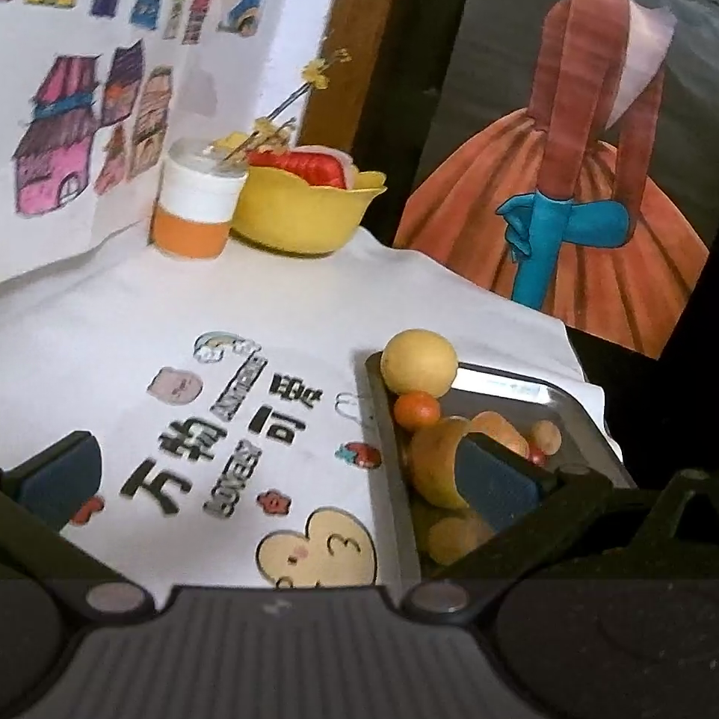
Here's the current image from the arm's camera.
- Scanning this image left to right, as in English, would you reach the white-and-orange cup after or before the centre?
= before
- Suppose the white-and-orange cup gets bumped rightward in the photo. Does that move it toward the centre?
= yes
